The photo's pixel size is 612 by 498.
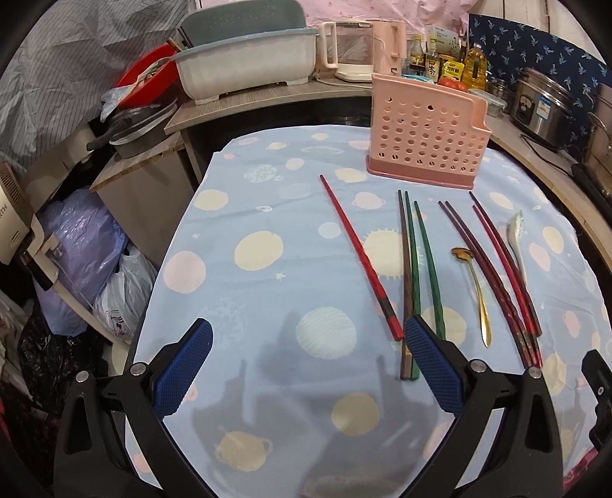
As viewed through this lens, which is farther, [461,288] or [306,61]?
[306,61]

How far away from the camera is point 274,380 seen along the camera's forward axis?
0.515 ft

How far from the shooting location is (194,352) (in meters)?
0.089

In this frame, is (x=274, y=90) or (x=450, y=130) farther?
(x=274, y=90)

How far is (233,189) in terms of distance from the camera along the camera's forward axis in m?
0.319

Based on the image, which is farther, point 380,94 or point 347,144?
point 347,144

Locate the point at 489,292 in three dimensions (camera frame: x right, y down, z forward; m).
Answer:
(0.191, 0.046, 0.188)

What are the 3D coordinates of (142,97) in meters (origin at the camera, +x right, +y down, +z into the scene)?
(-0.497, -0.458, 0.468)

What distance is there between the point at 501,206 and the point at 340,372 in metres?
0.346

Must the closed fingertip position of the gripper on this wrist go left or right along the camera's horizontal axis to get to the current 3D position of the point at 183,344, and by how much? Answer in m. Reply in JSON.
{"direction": "left", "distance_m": 0.051}

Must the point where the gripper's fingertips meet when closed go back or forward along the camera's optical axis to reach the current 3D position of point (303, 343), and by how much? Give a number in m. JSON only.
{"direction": "forward", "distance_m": 0.046}

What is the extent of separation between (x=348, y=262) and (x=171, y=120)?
565 mm

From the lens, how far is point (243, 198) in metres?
0.304

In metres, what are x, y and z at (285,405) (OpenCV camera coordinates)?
(-0.015, 0.114, 0.144)

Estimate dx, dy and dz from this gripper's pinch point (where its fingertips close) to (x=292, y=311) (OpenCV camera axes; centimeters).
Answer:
(-1.1, 1.9, 6.5)

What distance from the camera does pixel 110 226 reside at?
2.047 ft

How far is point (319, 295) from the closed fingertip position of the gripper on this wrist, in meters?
0.076

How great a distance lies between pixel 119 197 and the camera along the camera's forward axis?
557mm

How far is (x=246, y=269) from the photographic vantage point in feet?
0.747

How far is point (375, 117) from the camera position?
0.881ft

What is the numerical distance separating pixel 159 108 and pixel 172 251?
585 mm

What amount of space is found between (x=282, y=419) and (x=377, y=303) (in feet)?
0.407

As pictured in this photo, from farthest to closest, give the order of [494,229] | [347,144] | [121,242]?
[121,242] > [347,144] > [494,229]

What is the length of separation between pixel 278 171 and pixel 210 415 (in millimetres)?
323

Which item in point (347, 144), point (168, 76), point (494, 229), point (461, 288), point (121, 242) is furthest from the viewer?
point (121, 242)

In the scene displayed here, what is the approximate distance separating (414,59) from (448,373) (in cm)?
122.1

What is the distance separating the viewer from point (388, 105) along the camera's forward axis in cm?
24.9
